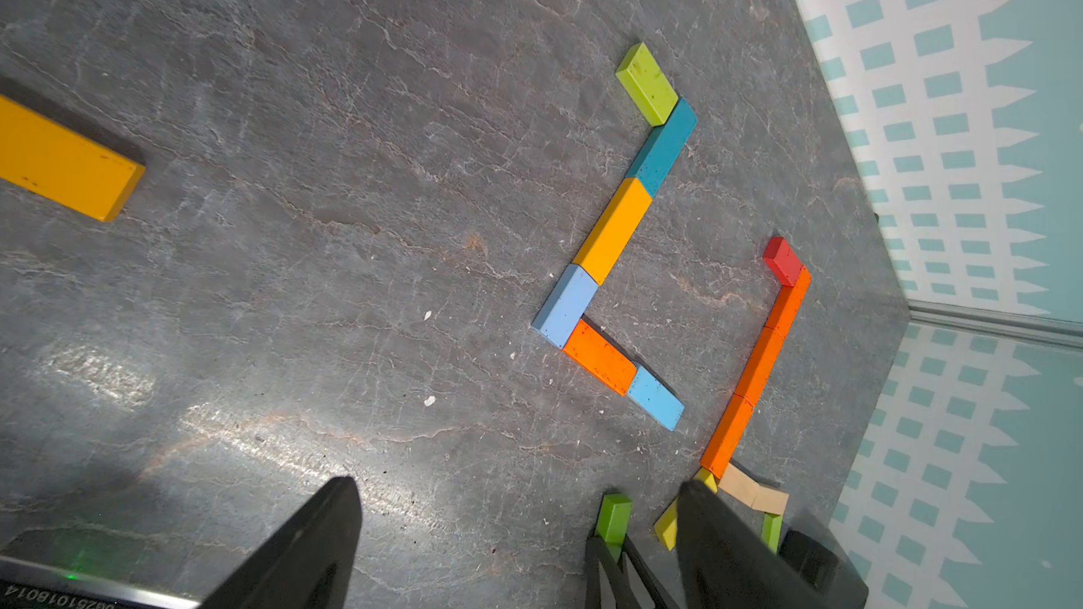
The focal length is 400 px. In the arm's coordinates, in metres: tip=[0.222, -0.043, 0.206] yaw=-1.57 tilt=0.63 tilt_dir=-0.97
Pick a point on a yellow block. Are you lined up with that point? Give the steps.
Yellow block: at (603, 246)
Spot straight below the gripper: (359, 324)
Offset right in the picture ≈ 0.194 m
Offset up in the picture ≈ 0.041 m
Picture right, in the arm's axes = (cos(yaw), sin(yaw)) = (cos(-1.57), sin(-1.57)) = (0.001, -1.000)
Picture up, in the arm's axes = (-sin(yaw), cos(yaw)) = (1.000, 0.001)
Move = offset right × picture right + offset up × picture up = 0.194 × (0.001, -1.000) + 0.041 × (1.000, 0.001) = (0.041, -0.194) m
New position = tip + move = (0.222, -0.043) + (0.041, -0.194) = (0.263, -0.237) m
Length of the move = √(0.041² + (-0.194)²) = 0.198 m
Lined up (within 0.02 m)? 0.198 ≥ 0.02, so no
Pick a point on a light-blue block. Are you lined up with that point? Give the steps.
Light-blue block: at (576, 289)
Spot straight below the gripper: (359, 324)
Offset right in the picture ≈ 0.166 m
Offset up in the picture ≈ 0.010 m
Picture right, in the arm's axes = (cos(yaw), sin(yaw)) = (cos(-1.57), sin(-1.57)) = (0.001, -1.000)
Picture up, in the arm's axes = (-sin(yaw), cos(yaw)) = (1.000, 0.001)
Move = offset right × picture right + offset up × picture up = 0.166 × (0.001, -1.000) + 0.010 × (1.000, 0.001) = (0.010, -0.166) m
New position = tip + move = (0.222, -0.043) + (0.010, -0.166) = (0.232, -0.209) m
Length of the move = √(0.010² + (-0.166)²) = 0.166 m
Lined up (within 0.02 m)? 0.166 ≥ 0.02, so no
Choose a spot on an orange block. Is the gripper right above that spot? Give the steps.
Orange block: at (591, 351)
Spot straight below the gripper: (359, 324)
Offset right in the picture ≈ 0.185 m
Offset up in the picture ≈ -0.043 m
Picture right, in the arm's axes = (cos(yaw), sin(yaw)) = (cos(-1.57), sin(-1.57)) = (0.001, -1.000)
Picture up, in the arm's axes = (-sin(yaw), cos(yaw)) = (1.000, 0.001)
Move = offset right × picture right + offset up × picture up = 0.185 × (0.001, -1.000) + (-0.043) × (1.000, 0.001) = (-0.043, -0.185) m
New position = tip + move = (0.222, -0.043) + (-0.043, -0.185) = (0.179, -0.228) m
Length of the move = √((-0.043)² + (-0.185)²) = 0.190 m
Lined up (within 0.02 m)? 0.190 ≥ 0.02, so no
